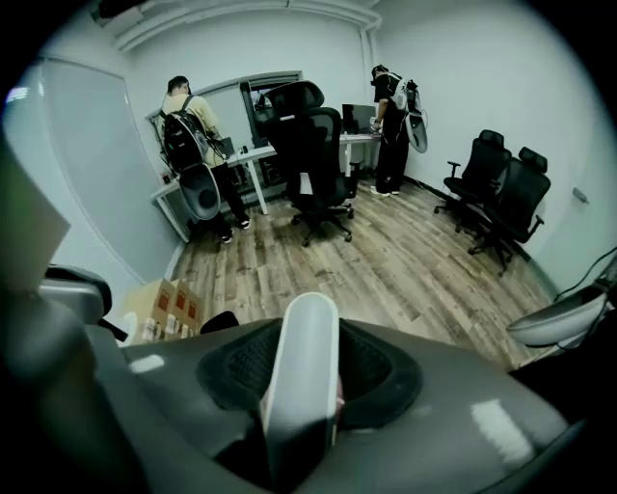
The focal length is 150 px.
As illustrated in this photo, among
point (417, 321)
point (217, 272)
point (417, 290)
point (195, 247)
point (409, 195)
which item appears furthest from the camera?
point (409, 195)

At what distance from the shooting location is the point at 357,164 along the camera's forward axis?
3.096 ft

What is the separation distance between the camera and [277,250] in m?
1.32

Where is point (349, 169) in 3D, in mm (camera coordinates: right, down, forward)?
(577, -1083, 1815)

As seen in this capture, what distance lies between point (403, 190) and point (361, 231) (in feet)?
4.45

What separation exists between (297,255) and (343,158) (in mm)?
1923

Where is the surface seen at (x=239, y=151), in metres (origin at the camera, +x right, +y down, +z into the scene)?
(-0.777, -1.109, 1.411)

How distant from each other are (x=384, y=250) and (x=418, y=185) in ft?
6.19

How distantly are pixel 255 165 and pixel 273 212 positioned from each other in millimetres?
1085

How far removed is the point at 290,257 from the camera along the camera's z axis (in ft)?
4.07

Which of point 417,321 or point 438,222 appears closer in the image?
point 417,321

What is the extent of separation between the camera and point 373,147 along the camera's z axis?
7.382ft

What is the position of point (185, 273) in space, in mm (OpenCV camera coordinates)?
(-1256, 259, 1242)

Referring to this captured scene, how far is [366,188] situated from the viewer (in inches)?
81.80

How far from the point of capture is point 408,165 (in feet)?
6.75

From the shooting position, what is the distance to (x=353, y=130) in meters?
1.85

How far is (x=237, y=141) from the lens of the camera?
1.76 metres

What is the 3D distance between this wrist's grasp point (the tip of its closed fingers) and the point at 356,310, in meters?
0.88

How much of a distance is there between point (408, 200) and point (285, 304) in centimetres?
202.9

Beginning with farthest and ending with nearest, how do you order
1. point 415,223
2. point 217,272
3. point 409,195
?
point 409,195
point 415,223
point 217,272

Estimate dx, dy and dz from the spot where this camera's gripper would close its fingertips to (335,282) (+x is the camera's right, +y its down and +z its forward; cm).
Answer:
(21.1, 18.8, 90.8)

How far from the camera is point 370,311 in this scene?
0.83 m

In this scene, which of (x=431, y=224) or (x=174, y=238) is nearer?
(x=431, y=224)

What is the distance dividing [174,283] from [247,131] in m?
2.18

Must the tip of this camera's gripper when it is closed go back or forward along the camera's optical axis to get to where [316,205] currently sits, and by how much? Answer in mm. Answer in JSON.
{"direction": "forward", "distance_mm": 916}

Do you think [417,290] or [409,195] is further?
[409,195]

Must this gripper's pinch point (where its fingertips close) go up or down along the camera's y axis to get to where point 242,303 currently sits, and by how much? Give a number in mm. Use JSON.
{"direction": "down", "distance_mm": 344}
